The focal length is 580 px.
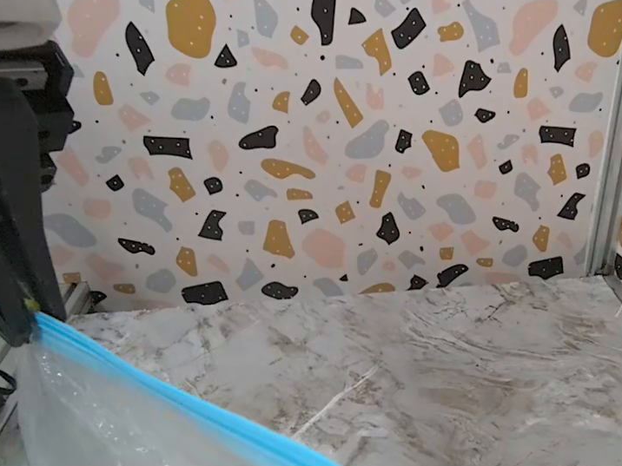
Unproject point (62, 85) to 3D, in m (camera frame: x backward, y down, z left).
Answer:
(-0.292, -0.056, 0.099)

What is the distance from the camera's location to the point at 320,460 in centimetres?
10.4

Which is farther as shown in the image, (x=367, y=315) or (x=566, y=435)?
(x=367, y=315)

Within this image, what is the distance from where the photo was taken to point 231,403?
628 millimetres

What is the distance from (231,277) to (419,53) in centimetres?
37.8

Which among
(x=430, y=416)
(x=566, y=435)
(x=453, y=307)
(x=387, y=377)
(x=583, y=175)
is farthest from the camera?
(x=583, y=175)

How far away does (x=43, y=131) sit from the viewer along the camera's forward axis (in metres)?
0.291

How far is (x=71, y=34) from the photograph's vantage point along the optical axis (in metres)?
0.759

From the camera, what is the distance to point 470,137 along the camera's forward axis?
30.59 inches

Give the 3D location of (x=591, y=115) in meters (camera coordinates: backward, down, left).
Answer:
(-0.752, -0.152, -0.379)

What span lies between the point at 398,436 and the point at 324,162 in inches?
14.51

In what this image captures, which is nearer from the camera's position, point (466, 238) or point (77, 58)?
point (77, 58)

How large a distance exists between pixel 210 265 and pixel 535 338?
44.8 cm

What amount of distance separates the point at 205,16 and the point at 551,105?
16.96 inches

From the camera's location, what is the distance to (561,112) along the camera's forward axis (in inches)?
29.70

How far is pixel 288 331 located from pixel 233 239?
17.1 cm

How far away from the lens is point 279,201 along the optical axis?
82.0 centimetres

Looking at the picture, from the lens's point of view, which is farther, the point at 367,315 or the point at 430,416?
the point at 367,315

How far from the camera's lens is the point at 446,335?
68.8cm

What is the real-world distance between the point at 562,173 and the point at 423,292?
0.255m

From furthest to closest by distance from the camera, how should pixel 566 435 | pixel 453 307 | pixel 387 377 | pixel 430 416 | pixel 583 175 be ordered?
pixel 583 175
pixel 453 307
pixel 387 377
pixel 430 416
pixel 566 435

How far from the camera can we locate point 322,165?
80.0cm

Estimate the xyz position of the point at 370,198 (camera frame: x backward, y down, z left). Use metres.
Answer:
(-0.813, -0.042, -0.086)
